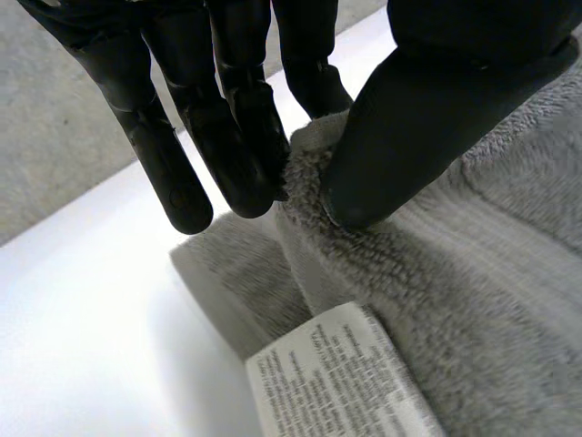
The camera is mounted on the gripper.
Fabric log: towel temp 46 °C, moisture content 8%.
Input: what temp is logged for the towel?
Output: 46 °C
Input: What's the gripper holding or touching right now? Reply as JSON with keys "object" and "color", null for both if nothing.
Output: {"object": "towel", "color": "grey"}
Input: I'd like the distance from the camera to the point at (25, 23). Answer in m.
Output: 0.471 m
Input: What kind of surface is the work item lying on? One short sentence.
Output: It's lying on a smooth white surface.
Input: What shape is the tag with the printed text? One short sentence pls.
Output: The tag looks rectangular.
Input: Depth reading at the table at (91, 318) (m)?
Output: 0.299 m
Input: what depth is the point at (58, 226) at
Answer in m.
Output: 0.492 m
